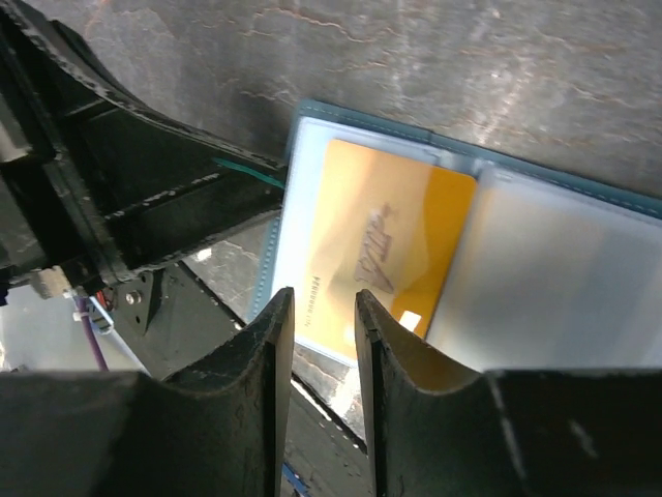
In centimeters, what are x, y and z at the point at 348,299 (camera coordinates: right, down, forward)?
(0.8, 2.0, 16.4)

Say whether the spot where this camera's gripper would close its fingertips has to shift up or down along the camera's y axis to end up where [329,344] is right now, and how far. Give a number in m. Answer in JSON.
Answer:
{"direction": "down", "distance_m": 0.023}

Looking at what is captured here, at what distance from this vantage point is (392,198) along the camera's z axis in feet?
0.468

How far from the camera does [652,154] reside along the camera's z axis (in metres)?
0.107

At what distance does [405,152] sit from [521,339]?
7.5 cm

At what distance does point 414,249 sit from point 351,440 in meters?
0.115

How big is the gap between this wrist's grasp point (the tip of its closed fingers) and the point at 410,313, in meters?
0.033

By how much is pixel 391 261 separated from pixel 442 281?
0.064ft

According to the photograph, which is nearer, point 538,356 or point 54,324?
point 538,356

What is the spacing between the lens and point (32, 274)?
5.01 inches

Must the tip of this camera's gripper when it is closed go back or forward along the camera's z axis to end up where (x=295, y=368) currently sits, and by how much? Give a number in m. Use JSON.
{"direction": "forward", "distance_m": 0.068}

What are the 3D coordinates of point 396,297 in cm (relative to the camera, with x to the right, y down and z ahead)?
(2.5, 1.8, 15.3)

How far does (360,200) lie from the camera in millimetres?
148

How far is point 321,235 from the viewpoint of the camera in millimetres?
158

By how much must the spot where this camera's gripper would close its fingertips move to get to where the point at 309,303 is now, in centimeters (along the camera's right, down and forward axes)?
(-0.6, 0.5, 2.2)

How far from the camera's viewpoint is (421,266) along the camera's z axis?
145 millimetres

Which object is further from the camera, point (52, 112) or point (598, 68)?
point (52, 112)

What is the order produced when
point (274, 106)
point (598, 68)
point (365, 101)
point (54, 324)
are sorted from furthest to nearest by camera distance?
point (54, 324) > point (274, 106) > point (365, 101) > point (598, 68)

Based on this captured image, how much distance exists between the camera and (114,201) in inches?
6.00

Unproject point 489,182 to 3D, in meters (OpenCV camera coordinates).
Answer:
(0.053, -0.022, 0.132)

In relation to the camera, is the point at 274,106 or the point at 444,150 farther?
the point at 274,106

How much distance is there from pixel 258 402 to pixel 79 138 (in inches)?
5.04

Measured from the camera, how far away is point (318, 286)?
16.7cm

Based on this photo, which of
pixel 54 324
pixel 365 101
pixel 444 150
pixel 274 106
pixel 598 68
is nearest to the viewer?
pixel 598 68

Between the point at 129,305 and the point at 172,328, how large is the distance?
46mm

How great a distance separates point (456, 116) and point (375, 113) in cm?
3.2

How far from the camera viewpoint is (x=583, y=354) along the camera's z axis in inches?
5.05
